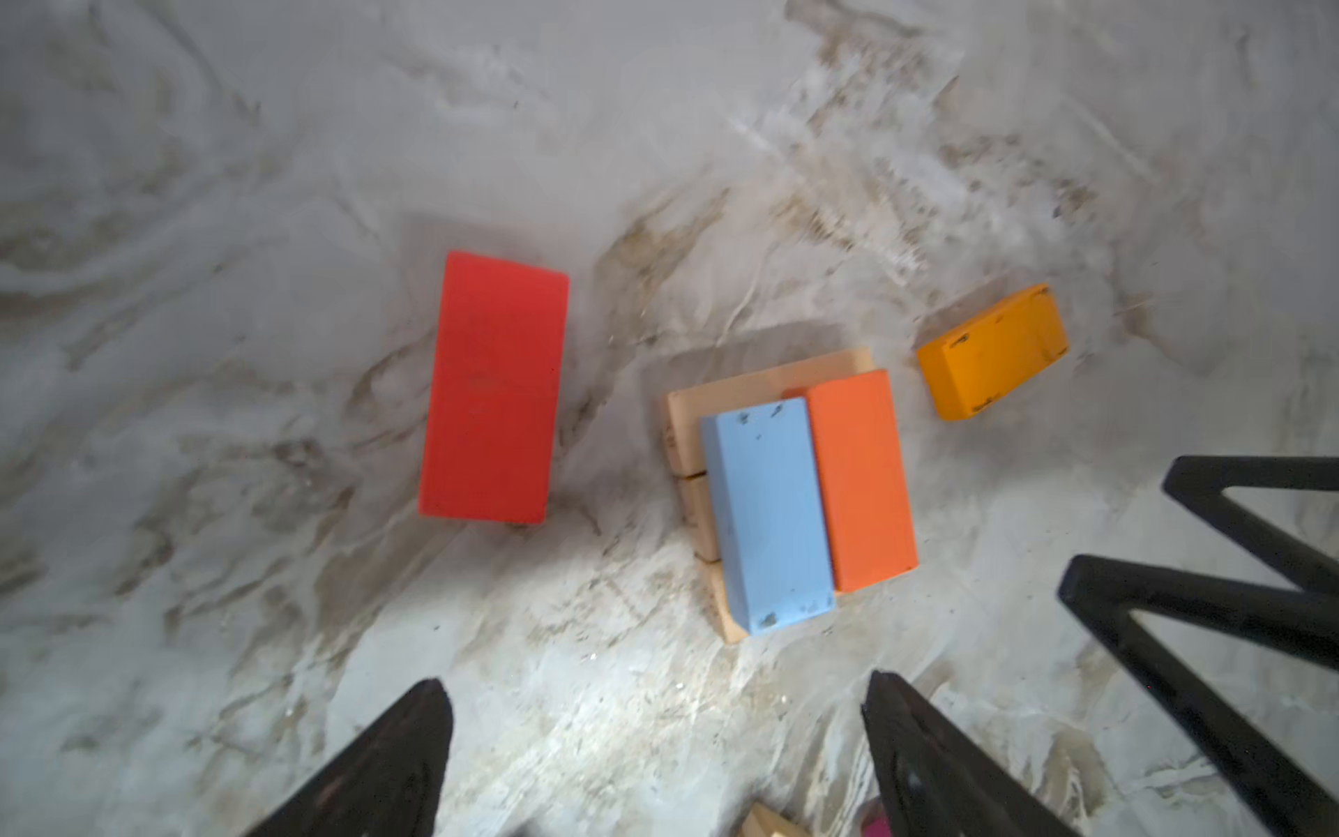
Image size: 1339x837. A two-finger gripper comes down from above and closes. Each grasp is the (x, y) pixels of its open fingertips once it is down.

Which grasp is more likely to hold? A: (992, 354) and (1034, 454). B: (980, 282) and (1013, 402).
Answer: B

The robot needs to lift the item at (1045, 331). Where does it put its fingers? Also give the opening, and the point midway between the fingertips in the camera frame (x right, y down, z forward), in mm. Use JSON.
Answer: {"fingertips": [[960, 288], [1004, 414]], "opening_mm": 52, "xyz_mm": [128, -33, 190]}

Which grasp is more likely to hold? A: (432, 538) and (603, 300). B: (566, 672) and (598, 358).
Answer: A

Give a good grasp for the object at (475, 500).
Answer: [[402, 384], [592, 409]]

